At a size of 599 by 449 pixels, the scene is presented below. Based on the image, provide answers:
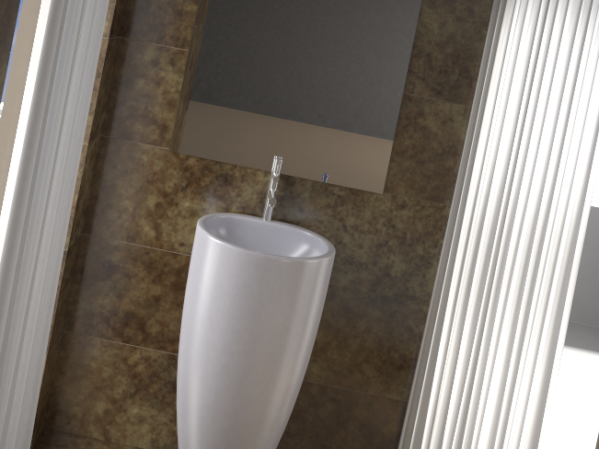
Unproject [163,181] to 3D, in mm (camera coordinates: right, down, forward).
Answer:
(-482, -148, 2847)

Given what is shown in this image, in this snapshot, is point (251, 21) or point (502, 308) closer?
point (251, 21)

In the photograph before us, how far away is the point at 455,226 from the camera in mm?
2918

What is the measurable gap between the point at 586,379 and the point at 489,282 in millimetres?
2187

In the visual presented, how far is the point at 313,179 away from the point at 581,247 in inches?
37.9

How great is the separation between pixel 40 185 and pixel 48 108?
0.68 feet

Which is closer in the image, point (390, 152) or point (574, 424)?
point (390, 152)

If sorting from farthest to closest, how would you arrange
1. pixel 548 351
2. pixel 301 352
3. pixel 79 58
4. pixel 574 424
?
pixel 574 424
pixel 548 351
pixel 301 352
pixel 79 58

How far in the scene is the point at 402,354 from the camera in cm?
304

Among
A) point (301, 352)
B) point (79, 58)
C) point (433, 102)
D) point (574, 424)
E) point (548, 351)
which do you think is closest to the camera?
point (79, 58)

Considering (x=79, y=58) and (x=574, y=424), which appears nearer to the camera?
(x=79, y=58)

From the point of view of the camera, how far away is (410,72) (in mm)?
2782

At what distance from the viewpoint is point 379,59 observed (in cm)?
276

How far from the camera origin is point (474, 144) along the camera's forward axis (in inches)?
111

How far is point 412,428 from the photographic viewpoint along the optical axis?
10.00 ft

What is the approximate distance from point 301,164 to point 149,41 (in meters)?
0.69

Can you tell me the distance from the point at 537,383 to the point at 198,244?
4.32 ft

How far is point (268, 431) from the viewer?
8.80 feet

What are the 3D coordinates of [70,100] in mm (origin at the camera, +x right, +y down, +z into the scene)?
(-596, -313, 2030)

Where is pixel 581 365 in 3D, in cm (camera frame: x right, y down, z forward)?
(162, 77, 503)

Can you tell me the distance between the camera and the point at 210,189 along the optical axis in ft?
9.39

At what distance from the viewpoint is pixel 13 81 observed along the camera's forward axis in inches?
98.3

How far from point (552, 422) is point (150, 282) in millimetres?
2237
